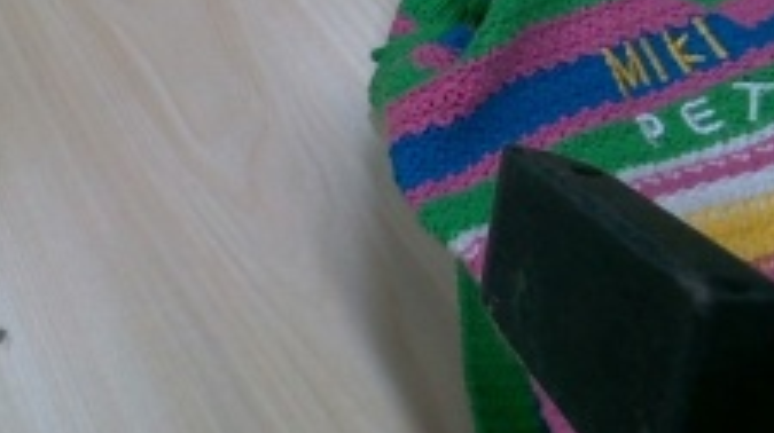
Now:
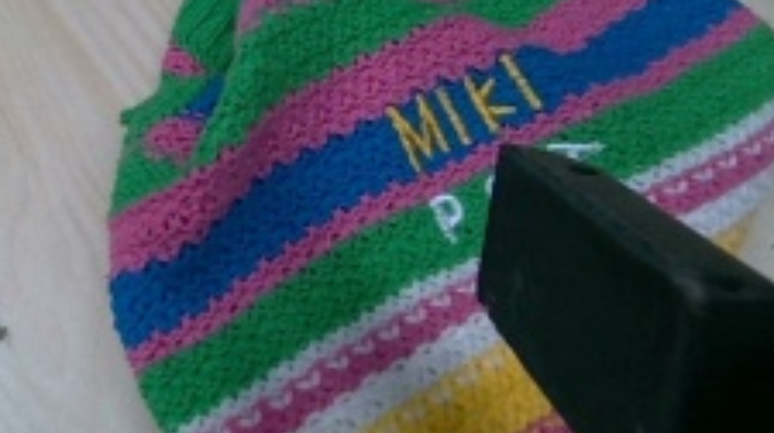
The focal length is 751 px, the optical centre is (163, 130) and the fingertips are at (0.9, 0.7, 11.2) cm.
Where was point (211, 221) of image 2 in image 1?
[476, 103]
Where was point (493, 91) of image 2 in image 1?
[686, 43]
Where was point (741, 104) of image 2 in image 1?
out of view
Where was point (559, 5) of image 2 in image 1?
out of view
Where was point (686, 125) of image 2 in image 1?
out of view
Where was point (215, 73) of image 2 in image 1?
[453, 23]
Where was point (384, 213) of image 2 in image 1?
[600, 121]
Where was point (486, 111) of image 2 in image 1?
[680, 58]
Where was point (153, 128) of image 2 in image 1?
[414, 49]
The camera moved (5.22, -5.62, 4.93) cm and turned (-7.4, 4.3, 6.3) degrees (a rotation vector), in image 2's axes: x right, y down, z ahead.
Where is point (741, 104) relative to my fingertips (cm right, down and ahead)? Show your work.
In image 1: out of view, so can't triangulate
Depth by eye: about 16.4 cm
Right of the camera: about 12.8 cm
Down from the camera: about -0.6 cm
Offset = (right, down, depth) - fingertips = (12.8, -0.6, 16.4) - (0.9, 0.7, 11.2) = (11.9, -1.3, 5.2) cm
Between the fingers? no
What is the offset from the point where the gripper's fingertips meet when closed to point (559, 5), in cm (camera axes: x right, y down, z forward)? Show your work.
In image 1: out of view, so can't triangulate
Depth by eye: about 18.4 cm
Right of the camera = (x - centre x) * depth / focal length = (559 - 163) * 18.4 / 751 = 9.7 cm
Down from the camera = (y - centre y) * depth / focal length = (5 - 130) * 18.4 / 751 = -3.1 cm
Offset = (right, down, depth) - fingertips = (9.7, -3.1, 18.4) - (0.9, 0.7, 11.2) = (8.8, -3.8, 7.2) cm
Between the fingers? no
